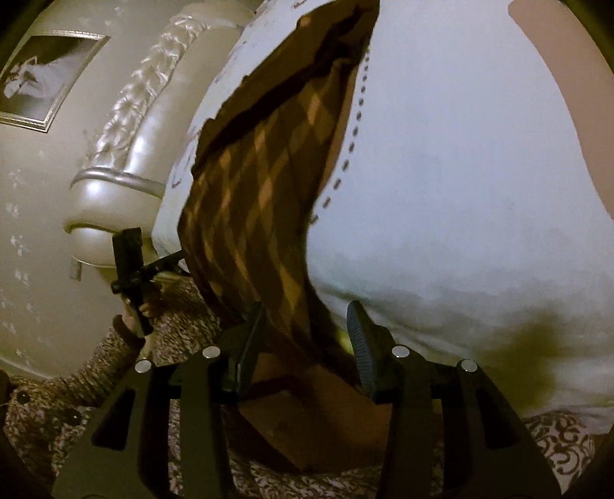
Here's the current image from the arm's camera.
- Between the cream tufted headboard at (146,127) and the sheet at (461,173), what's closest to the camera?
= sheet
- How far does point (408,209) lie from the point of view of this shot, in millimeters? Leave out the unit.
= 92
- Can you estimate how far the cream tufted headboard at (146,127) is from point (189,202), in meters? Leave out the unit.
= 0.949
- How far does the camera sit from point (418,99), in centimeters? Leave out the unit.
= 9.5
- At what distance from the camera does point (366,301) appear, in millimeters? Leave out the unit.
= 108
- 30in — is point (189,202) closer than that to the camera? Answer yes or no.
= Yes
